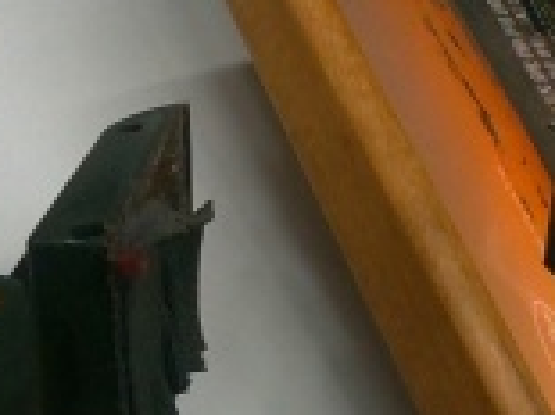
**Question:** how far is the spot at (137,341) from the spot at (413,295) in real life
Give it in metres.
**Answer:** Roughly 0.082 m.

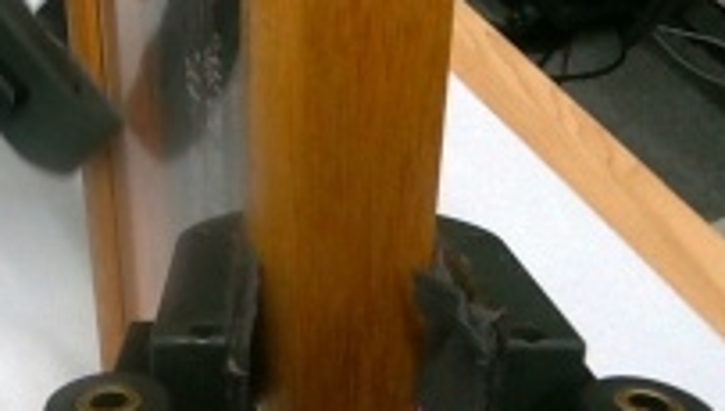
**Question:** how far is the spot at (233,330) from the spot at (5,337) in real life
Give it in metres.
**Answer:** Roughly 0.200 m.

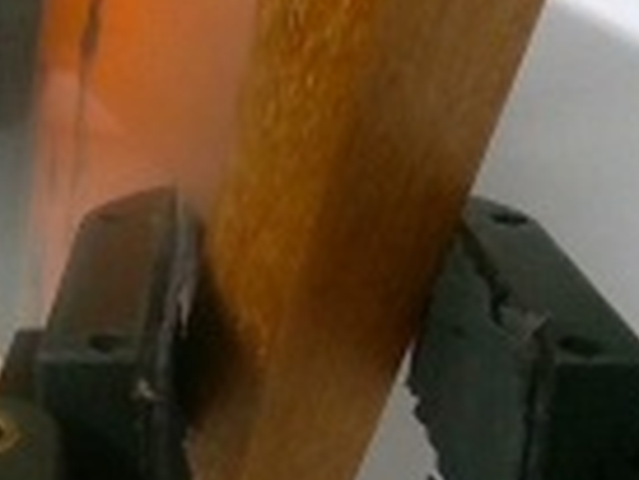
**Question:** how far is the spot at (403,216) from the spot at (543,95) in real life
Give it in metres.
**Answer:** Roughly 0.139 m.

